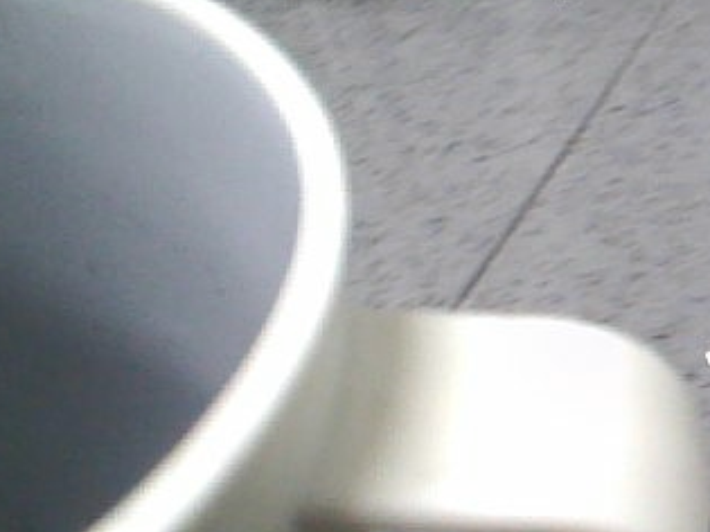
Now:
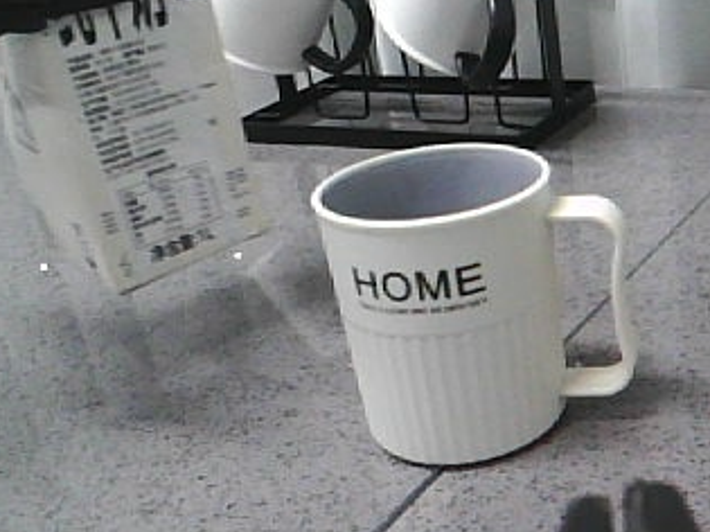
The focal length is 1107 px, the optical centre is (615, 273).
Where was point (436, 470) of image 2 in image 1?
out of view
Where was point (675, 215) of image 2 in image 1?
[537, 151]
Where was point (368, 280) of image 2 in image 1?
out of view
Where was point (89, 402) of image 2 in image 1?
out of view
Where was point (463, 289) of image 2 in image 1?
out of view
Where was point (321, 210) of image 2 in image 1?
out of view
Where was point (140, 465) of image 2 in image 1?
out of view
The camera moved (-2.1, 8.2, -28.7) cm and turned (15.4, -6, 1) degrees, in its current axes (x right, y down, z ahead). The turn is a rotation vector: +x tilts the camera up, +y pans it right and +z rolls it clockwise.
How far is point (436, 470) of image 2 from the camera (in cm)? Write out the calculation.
Match in image 1: out of view, so can't triangulate
Depth by eye ≈ 39.6 cm
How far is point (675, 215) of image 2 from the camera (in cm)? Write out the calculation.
Match in image 1: (537, 151)
Lens distortion: small
Without the rotation = (537, 151) rotated by (-15.4, 6, -1) degrees = (654, 451)
Parallax in y = 451 - 215 = 236 px
Pixels from centre = 451 - 273 = 178 px
Depth = (focal length · move down - pixels from centre · move ahead) / parallax = (1107 · 8.2 - 178 · (-28.7)) / 236 = (9077.4 - (-5108.6)) / 236 = 14186 / 236 = 60.1 cm
